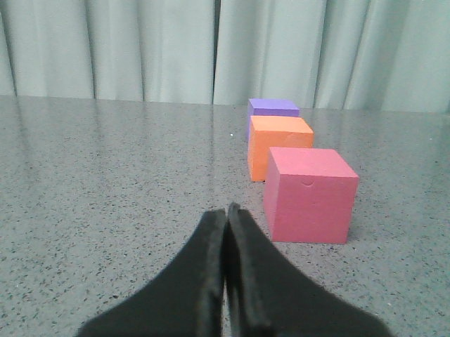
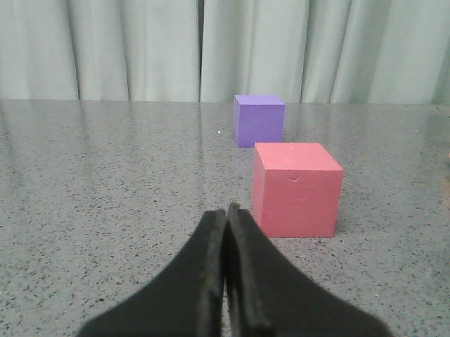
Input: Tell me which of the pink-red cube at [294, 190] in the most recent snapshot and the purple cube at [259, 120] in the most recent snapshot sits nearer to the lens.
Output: The pink-red cube.
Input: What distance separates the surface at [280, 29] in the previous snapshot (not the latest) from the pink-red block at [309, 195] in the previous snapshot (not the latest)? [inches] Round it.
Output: 19 in.
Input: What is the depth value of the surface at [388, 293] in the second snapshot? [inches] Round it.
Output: 9 in.
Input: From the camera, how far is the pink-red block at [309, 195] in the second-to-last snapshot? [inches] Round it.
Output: 10 in.
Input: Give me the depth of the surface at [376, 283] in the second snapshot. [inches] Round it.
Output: 9 in.
